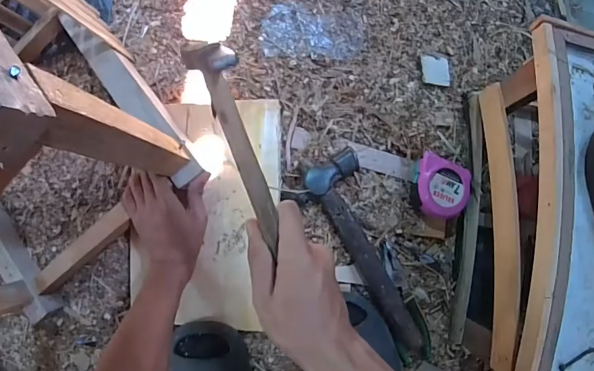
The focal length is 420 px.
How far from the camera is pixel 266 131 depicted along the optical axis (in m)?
0.507

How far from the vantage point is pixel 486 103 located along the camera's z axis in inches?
20.19

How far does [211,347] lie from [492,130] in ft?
1.482

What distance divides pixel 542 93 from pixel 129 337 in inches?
18.02

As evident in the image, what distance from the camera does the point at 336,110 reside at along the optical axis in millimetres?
559

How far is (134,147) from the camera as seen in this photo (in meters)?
0.313

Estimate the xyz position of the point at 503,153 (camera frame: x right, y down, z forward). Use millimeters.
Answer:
(254, -41, 463)

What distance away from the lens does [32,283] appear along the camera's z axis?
476 millimetres

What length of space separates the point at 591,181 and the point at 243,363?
0.451m

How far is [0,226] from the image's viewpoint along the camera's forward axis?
0.487 metres

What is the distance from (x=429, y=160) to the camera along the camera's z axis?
1.719 ft

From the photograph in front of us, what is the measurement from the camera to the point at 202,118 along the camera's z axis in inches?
20.17

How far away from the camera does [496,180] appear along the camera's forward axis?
479 mm

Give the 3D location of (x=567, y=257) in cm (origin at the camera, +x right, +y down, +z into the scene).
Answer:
(25.4, 6.1, 32.3)

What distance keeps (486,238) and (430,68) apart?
0.832 ft

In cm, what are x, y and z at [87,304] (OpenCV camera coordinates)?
(-29.2, 16.6, 51.5)

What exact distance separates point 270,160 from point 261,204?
0.722 ft

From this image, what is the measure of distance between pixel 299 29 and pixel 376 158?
21.3 cm
